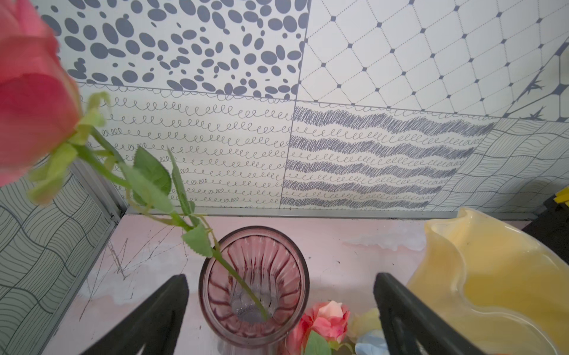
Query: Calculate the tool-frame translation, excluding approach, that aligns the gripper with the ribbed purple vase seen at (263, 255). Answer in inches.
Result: 0.7 inches to the left, then 3.5 inches down.
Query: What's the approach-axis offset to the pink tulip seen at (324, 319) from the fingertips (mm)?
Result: 107 millimetres.
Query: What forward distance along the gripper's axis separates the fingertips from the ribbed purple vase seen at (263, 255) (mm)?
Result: 96 millimetres.
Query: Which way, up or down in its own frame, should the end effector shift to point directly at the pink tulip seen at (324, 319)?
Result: Down.
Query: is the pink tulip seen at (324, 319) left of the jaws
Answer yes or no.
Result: No.
